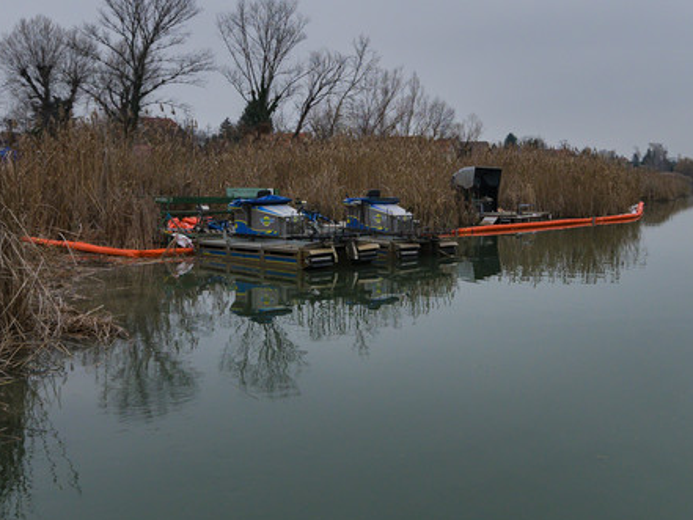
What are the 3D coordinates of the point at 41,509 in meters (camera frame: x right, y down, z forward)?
(-1.41, 1.16, 3.33)

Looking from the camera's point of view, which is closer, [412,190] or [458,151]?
[412,190]

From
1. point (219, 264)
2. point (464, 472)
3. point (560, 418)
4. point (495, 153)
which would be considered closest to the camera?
point (464, 472)

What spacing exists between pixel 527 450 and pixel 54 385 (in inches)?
134

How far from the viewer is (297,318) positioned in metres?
7.29

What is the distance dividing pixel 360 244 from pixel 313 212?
5.68 feet

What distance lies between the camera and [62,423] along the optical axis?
4.38m

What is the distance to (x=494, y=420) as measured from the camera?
4.11 meters

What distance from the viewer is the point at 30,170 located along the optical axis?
11623mm

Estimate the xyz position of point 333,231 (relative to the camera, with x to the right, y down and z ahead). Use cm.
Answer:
(-20, -50, 1164)

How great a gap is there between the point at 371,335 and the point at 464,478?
10.2ft

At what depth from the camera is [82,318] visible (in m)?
6.42

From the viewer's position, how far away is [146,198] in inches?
496

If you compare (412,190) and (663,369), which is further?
(412,190)

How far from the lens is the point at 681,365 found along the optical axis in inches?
200

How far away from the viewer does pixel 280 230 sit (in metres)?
11.2

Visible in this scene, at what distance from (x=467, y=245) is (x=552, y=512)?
11.4 m

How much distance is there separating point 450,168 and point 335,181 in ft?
16.1

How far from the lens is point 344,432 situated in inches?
158

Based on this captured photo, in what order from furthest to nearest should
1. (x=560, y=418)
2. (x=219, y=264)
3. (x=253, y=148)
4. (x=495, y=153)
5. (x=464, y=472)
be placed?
(x=495, y=153), (x=253, y=148), (x=219, y=264), (x=560, y=418), (x=464, y=472)

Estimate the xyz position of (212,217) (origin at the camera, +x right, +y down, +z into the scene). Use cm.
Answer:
(-274, -90, 1417)

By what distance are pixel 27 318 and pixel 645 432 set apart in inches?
190

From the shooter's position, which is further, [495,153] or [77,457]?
[495,153]
